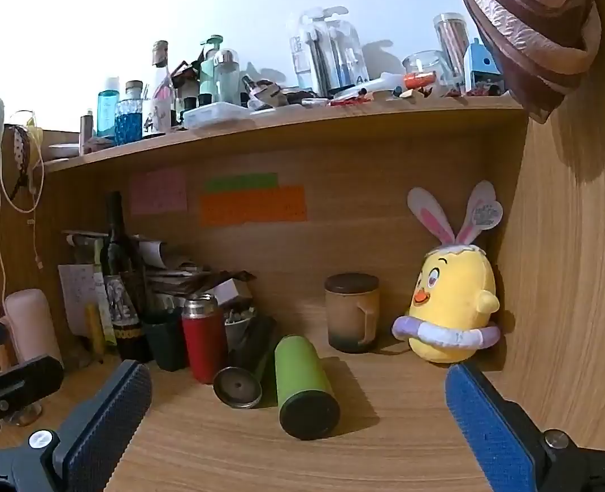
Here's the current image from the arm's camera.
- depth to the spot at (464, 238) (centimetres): 49
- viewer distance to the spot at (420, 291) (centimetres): 49
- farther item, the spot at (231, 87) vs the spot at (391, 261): spot at (391, 261)
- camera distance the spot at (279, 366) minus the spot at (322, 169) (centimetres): -17
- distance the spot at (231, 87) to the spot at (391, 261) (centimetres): 40
